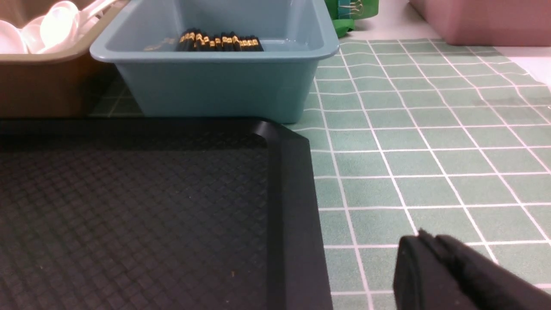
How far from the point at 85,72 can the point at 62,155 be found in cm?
9.2

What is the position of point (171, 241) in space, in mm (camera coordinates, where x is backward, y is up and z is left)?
(-287, -58, 82)

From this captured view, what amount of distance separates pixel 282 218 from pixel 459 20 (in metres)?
0.459

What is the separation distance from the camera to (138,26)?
0.445 m

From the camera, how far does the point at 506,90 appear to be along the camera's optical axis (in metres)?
0.485

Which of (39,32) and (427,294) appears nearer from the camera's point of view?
(427,294)

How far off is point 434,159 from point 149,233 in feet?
0.866

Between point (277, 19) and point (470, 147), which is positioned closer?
point (470, 147)

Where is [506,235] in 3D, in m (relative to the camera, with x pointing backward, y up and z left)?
(-0.299, -0.056, -0.170)

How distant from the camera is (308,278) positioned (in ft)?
0.749

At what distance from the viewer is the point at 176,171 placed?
353 millimetres

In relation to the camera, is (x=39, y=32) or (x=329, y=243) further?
(x=39, y=32)

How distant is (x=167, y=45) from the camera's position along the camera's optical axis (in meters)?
0.527

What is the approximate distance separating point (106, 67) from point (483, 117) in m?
0.434

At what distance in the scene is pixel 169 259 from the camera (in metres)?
0.274

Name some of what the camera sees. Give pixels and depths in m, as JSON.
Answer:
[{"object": "black tray", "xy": [292, 194], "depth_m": 0.284}]

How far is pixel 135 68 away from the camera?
358 millimetres

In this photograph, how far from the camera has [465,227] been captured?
0.306 meters
